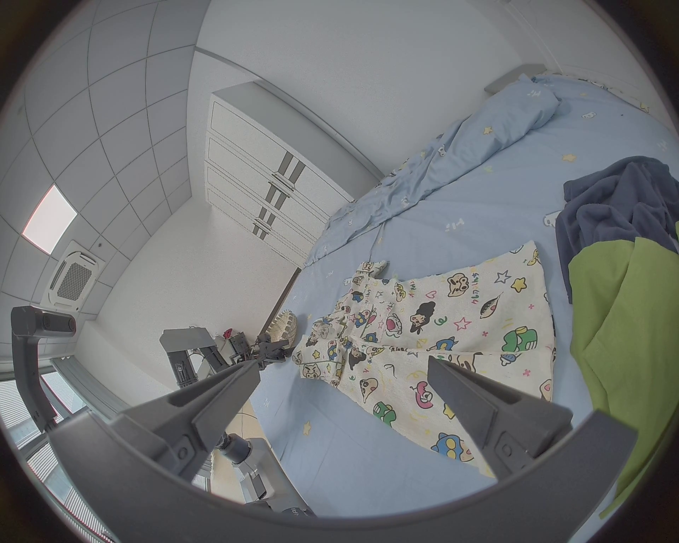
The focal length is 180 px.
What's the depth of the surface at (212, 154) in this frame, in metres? ~1.424 m
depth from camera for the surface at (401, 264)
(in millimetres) ~480 mm
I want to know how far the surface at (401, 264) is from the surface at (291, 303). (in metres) ~0.837 m
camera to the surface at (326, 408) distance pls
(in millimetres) ~361 mm
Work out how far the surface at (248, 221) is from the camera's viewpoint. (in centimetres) ~219.3 cm
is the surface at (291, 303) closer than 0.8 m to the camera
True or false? false
